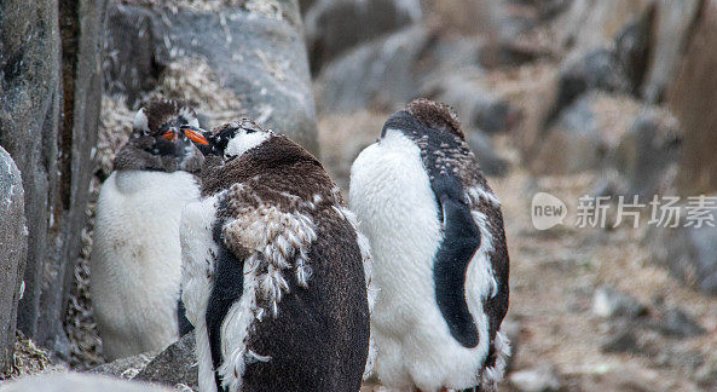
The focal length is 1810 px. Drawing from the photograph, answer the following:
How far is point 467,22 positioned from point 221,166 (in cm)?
2282

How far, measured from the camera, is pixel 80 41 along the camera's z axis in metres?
8.46

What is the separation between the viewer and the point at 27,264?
7530 millimetres

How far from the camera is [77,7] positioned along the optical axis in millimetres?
8354

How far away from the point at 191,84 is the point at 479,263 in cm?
358

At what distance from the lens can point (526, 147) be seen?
2345 centimetres

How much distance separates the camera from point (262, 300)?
5.88 metres

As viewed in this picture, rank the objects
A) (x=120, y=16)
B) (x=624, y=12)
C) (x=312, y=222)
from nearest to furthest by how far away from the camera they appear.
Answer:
(x=312, y=222)
(x=120, y=16)
(x=624, y=12)

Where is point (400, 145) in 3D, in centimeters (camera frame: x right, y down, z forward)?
(19, -22, 809)

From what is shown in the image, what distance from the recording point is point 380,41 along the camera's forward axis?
1214 inches

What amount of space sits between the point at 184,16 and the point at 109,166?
1.67 m

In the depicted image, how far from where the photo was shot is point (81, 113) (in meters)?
8.62

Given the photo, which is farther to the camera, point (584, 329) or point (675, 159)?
point (675, 159)

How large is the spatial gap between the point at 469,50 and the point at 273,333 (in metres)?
22.6

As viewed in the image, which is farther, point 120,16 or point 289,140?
point 120,16

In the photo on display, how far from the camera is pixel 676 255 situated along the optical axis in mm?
17323

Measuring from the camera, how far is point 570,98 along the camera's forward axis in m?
22.8

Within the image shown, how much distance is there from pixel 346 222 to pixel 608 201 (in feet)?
46.3

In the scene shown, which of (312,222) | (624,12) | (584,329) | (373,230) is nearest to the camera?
(312,222)

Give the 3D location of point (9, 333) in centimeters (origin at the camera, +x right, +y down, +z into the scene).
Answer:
(-129, 51, 663)

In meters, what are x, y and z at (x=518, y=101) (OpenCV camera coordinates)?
(2.21, -1.32, 25.17)

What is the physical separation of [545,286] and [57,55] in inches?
428

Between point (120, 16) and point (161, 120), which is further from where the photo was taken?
point (120, 16)
